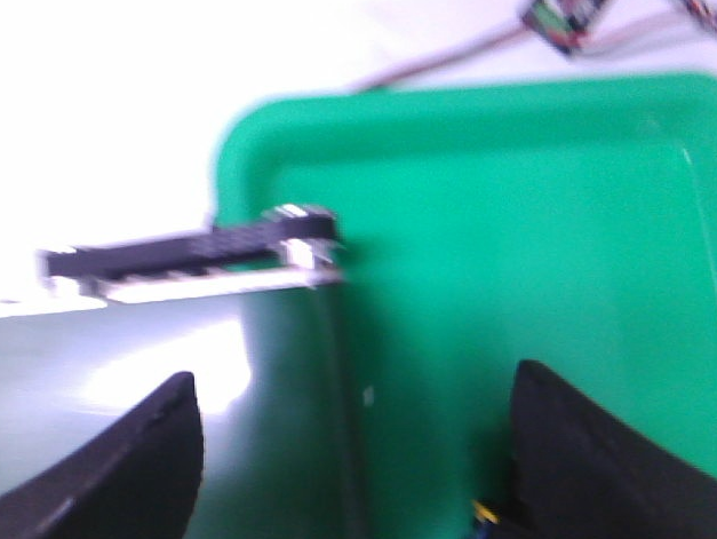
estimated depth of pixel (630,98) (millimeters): 267
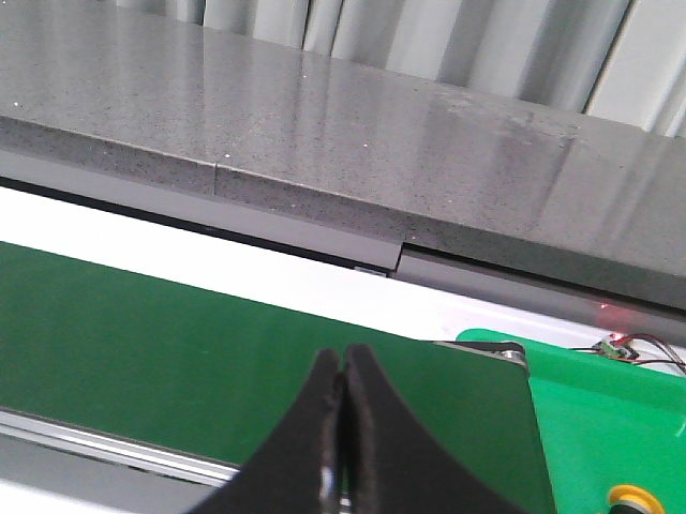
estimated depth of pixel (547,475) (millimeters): 343
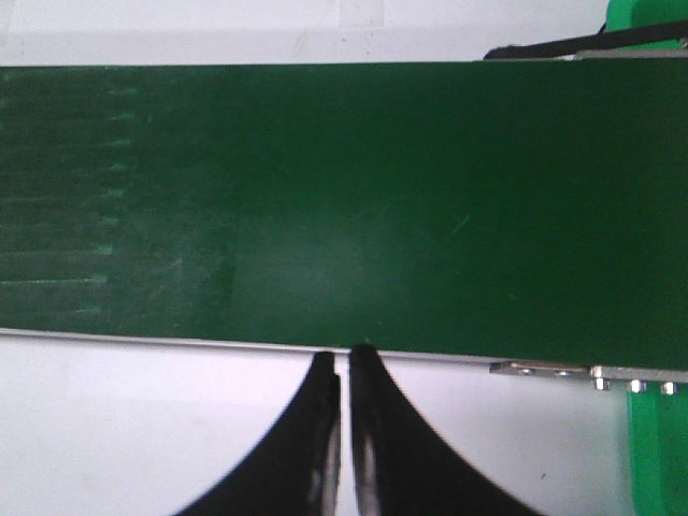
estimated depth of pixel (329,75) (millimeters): 278
